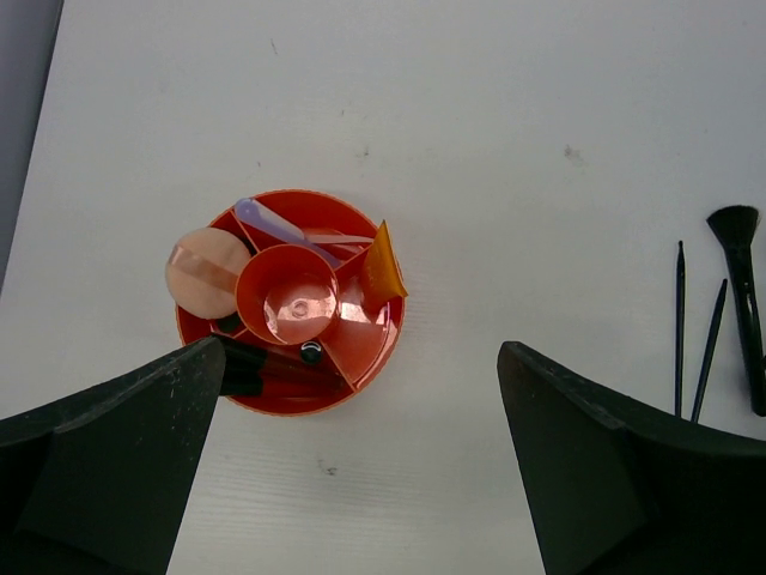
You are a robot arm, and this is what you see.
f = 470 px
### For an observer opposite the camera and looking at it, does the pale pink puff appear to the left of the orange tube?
no

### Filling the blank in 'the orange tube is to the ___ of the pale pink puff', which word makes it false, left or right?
left

